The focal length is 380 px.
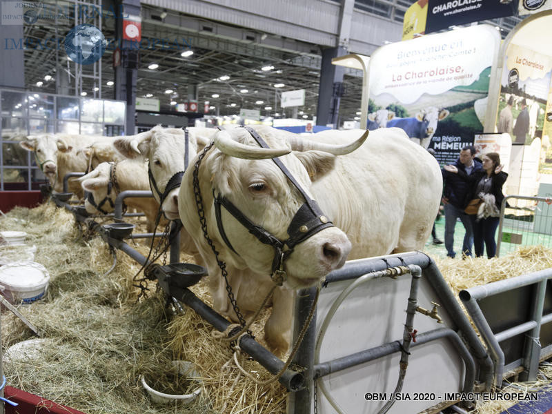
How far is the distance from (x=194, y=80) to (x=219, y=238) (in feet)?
93.4

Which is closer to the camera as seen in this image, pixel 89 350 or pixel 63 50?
pixel 89 350

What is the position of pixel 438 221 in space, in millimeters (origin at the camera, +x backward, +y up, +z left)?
(-11188, -418, -4798)

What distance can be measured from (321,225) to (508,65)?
7803 mm

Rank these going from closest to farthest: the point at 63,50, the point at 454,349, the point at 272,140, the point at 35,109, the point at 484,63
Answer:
the point at 272,140 → the point at 454,349 → the point at 484,63 → the point at 35,109 → the point at 63,50

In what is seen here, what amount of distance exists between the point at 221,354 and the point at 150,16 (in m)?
15.1

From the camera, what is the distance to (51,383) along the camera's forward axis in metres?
2.03

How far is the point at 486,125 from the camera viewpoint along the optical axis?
23.8 feet

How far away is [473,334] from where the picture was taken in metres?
2.15

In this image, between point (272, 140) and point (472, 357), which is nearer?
point (272, 140)

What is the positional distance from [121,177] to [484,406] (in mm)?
4079

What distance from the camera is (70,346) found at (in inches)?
98.3

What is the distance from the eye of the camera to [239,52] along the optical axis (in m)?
19.0

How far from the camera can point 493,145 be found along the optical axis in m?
6.42

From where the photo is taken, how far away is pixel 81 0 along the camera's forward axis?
12.5 m

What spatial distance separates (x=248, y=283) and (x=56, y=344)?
1391 millimetres

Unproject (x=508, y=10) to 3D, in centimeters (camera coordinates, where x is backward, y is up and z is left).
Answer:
(-734, 380, -451)

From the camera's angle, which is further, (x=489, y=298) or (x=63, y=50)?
(x=63, y=50)

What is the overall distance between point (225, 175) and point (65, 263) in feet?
11.6

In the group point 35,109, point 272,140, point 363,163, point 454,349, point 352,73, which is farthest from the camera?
point 352,73

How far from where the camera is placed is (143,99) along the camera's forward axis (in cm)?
2194

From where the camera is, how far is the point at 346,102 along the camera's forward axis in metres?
35.2

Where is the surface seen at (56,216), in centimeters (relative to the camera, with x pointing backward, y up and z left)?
(-676, -17, 392)
